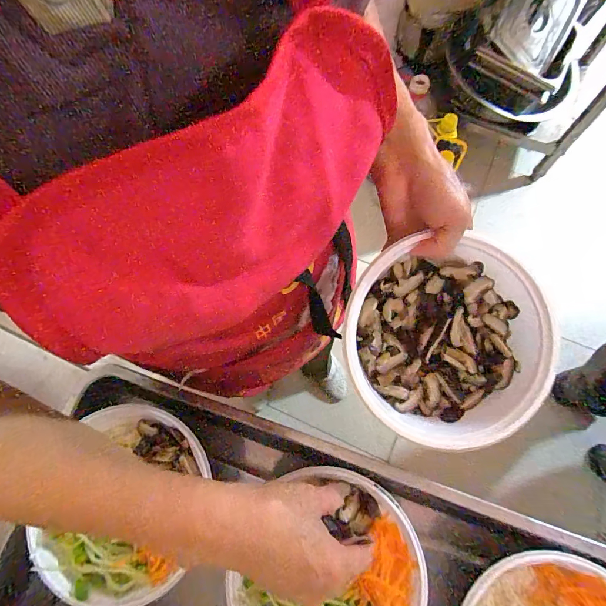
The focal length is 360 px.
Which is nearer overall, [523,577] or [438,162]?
[438,162]

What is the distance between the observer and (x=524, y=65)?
1.09 metres

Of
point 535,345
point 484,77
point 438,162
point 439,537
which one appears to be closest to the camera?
point 438,162

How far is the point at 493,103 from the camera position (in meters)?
1.11

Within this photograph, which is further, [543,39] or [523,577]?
[543,39]

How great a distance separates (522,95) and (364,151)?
122.9 centimetres

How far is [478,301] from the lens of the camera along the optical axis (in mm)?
323

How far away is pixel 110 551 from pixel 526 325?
41.3 centimetres

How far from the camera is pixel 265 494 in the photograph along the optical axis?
236mm

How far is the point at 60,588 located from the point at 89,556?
3.2 centimetres

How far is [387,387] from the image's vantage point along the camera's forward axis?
1.050 ft

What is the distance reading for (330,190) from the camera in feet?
0.69

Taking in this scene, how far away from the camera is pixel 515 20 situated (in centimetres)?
113.5

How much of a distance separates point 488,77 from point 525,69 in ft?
0.35

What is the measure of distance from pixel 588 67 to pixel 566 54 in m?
0.36

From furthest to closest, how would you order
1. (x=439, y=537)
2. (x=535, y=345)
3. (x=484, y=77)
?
(x=484, y=77) > (x=439, y=537) > (x=535, y=345)

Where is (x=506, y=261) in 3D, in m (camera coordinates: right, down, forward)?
(0.171, -0.036, 0.295)

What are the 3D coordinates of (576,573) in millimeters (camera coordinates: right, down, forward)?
(227, 224, 296)

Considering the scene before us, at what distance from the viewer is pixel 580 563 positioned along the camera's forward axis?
0.969 feet

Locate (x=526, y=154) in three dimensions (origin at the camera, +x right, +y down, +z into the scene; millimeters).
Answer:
(915, -610, 1427)

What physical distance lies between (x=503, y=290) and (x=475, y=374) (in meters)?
0.08

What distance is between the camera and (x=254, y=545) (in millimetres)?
224

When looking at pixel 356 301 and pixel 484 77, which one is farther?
pixel 484 77
